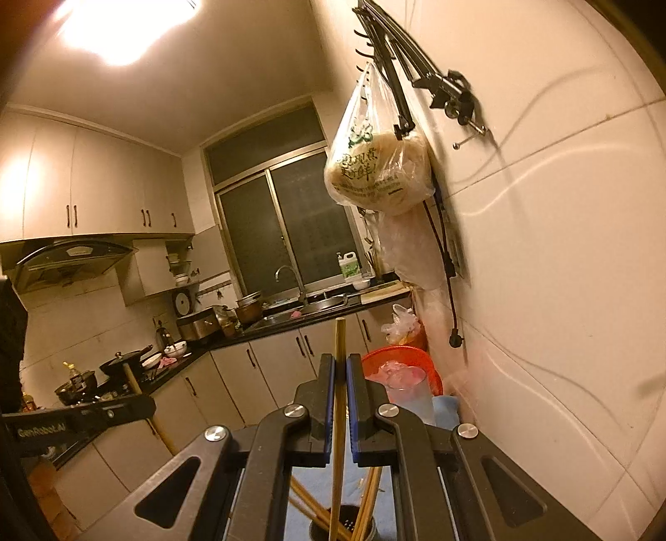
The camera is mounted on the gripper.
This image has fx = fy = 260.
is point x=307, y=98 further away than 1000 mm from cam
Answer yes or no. Yes
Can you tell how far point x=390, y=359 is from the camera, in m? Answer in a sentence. The z-distance from the camera to point x=390, y=359 is 0.968 m.
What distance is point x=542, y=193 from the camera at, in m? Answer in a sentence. The range from the camera to point x=542, y=193 is 0.186 m.
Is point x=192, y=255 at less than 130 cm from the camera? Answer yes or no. No
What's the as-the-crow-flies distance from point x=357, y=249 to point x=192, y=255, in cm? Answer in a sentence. A string stretched from point x=357, y=249 to point x=192, y=255 would measure 151.0 cm.
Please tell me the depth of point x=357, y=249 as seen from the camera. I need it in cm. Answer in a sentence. The depth of point x=357, y=249 is 206.5 cm.
